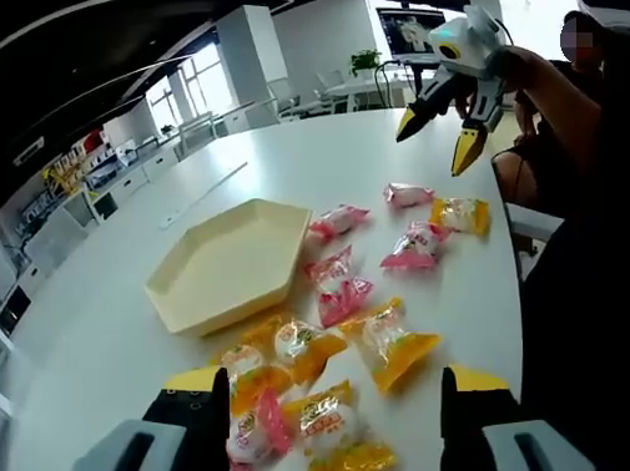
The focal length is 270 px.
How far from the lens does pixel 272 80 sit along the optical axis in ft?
10.78

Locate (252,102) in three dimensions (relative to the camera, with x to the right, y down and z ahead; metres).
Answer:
(-0.914, -1.885, 3.359)

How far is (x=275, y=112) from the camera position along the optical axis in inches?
131.67

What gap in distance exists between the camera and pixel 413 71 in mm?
926

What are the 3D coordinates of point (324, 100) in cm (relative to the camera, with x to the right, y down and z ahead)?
(9.9, -169.6, 300.8)

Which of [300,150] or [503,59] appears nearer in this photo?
[503,59]

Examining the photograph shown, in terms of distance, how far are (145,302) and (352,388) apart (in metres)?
0.29

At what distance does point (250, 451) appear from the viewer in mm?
116

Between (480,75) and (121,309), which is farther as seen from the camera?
(121,309)

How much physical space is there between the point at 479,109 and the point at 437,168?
162 mm

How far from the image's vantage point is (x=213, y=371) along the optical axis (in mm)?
91

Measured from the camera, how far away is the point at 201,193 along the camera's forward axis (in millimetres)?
575

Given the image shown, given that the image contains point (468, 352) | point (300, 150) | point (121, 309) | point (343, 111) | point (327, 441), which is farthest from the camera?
point (343, 111)

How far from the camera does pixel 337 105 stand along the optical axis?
2505 mm

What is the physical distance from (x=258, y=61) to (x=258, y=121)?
1.14 meters

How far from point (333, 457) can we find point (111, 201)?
2.44 m

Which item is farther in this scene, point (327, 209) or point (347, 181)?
point (347, 181)

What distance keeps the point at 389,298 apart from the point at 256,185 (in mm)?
381

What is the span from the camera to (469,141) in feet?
0.73

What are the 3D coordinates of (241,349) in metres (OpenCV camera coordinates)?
(-0.057, 0.086, 0.183)

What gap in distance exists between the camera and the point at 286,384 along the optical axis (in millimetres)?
163

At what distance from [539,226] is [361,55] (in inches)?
110.57

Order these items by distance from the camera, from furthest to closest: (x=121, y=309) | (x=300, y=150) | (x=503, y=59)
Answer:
(x=300, y=150)
(x=121, y=309)
(x=503, y=59)
